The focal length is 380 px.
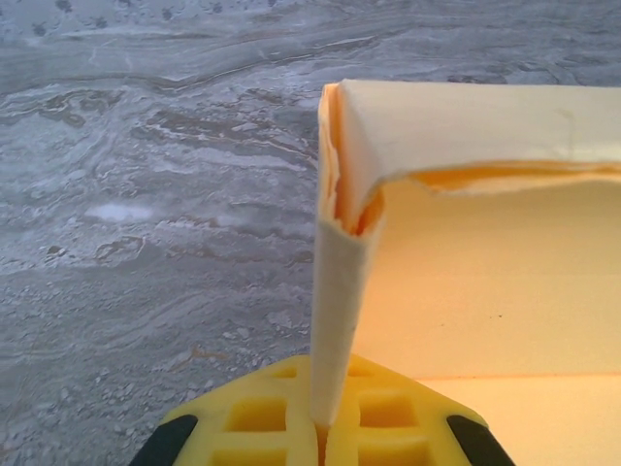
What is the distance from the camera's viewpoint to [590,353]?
0.118 m

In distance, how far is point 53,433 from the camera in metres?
0.126

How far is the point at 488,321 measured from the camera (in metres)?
0.109

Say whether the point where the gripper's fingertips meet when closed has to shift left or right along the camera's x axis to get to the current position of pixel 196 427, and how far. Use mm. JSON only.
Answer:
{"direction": "left", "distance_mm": 20}

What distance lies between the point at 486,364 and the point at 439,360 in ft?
0.049

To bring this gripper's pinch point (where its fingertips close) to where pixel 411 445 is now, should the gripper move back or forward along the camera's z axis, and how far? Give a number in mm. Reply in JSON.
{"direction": "back", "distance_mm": 36}

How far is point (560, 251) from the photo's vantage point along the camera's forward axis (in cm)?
9.4

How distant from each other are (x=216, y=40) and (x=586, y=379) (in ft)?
1.176

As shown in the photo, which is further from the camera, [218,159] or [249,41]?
[249,41]

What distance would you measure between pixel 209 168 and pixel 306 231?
7.4cm

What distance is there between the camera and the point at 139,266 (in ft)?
0.565

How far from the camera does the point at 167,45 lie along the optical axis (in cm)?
33.1

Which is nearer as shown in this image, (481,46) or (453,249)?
(453,249)

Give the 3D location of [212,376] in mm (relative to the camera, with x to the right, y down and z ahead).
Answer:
(-38, 53, 141)

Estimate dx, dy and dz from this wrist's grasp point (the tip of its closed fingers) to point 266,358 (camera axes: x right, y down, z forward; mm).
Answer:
(-20, 13, 53)

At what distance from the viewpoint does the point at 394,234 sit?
0.089m

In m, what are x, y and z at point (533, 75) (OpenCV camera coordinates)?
(0.185, -0.135, 0.320)

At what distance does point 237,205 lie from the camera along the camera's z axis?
0.201m

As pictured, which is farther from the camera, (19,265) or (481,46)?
(481,46)

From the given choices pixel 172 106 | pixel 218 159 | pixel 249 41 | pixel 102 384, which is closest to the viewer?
pixel 102 384

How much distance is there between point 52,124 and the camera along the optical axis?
0.798 ft

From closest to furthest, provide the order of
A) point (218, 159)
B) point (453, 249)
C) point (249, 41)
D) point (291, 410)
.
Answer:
1. point (291, 410)
2. point (453, 249)
3. point (218, 159)
4. point (249, 41)

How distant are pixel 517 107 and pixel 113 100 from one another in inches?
10.98

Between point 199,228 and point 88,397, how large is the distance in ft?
0.280

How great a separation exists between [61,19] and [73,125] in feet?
0.591

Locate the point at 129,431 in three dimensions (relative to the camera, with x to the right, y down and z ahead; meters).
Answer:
(-0.063, 0.067, 0.127)

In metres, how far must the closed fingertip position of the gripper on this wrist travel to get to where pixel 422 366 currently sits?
0.044
